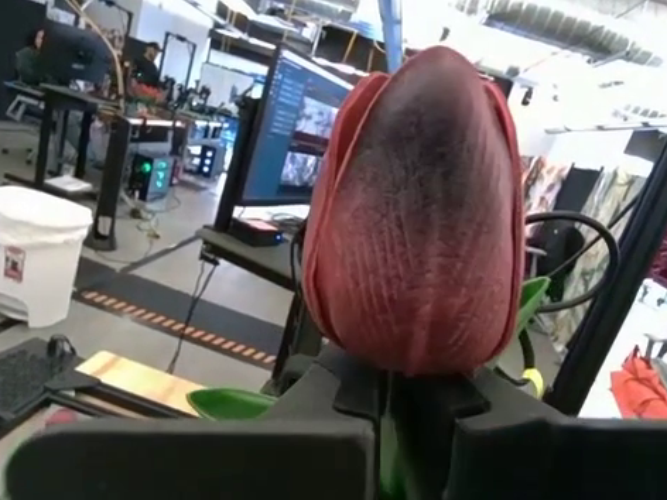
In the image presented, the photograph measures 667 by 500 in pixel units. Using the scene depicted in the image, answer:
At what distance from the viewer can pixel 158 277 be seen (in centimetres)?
326.8

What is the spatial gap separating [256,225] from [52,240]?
1.378m

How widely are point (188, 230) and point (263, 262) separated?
333.7 cm

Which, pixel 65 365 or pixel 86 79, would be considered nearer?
pixel 65 365

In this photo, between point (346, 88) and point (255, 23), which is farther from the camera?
point (255, 23)

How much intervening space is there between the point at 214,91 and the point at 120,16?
1.203m

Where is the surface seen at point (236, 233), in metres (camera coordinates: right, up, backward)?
(-0.283, 0.048, -1.346)

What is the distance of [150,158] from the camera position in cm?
472.9

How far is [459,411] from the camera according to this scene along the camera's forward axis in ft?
0.201

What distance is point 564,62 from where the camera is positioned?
512.1cm

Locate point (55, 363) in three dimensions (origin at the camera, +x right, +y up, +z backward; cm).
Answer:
(-74.4, -30.5, -122.3)

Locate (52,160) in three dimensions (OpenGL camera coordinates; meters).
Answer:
(-2.492, 0.798, -4.069)

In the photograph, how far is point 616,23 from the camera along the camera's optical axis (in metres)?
3.993

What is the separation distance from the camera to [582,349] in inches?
23.08

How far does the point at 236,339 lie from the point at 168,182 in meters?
2.891

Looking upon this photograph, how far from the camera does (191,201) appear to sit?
5.369 m

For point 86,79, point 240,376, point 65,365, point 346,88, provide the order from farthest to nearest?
point 86,79
point 240,376
point 346,88
point 65,365

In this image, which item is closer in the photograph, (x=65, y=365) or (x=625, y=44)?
(x=65, y=365)

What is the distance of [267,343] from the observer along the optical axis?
2.783m

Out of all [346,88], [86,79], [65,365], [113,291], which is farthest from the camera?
[86,79]

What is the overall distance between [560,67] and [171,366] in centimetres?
516.7

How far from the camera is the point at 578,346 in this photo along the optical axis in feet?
1.939

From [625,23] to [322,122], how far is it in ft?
13.144
